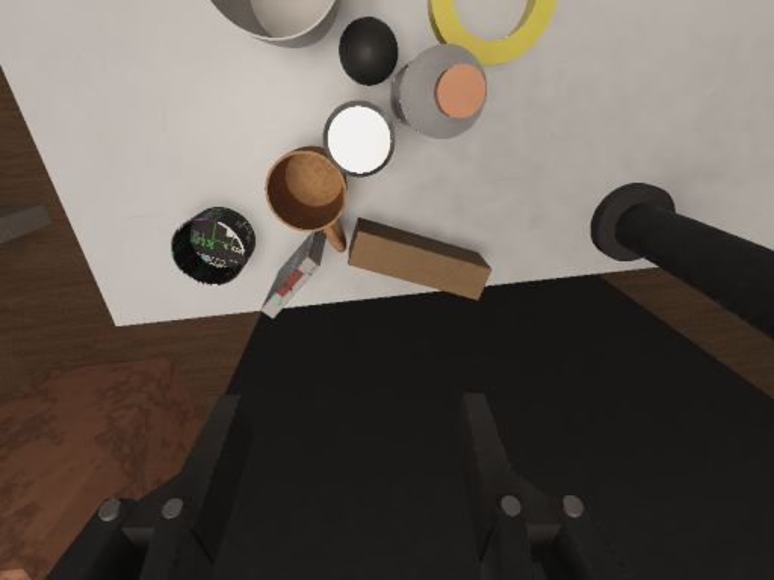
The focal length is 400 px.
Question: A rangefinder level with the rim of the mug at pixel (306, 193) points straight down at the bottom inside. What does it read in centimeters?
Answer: Approx. 7.7 cm.

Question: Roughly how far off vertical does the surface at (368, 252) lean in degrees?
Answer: Approx. 90 deg.

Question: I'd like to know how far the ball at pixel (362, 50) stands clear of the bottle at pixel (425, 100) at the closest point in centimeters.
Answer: Approx. 0.5 cm.

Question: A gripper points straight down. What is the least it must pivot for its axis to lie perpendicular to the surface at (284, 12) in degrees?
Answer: Approx. 0 deg.

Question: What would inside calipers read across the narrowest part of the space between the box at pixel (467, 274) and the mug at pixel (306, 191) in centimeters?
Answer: Approx. 0.6 cm.

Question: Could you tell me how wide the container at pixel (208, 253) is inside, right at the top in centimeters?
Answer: Approx. 6.8 cm.

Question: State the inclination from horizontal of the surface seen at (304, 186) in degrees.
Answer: Approx. 0 deg.

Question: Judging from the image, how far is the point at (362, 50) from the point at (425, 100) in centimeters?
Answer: Approx. 10.6 cm.

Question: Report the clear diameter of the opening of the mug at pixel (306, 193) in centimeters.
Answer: Approx. 6.7 cm.

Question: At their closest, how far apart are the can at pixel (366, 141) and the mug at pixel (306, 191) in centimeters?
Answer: Approx. 0.5 cm.

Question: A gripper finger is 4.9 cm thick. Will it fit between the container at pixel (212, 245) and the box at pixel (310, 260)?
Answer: No.

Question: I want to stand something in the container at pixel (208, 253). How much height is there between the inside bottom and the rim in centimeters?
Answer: Approx. 4.5 cm.

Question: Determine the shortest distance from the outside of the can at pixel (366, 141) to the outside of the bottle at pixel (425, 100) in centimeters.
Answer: Approx. 1.3 cm.

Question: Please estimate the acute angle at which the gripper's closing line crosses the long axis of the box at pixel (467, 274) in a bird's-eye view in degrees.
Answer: Approx. 18 deg.

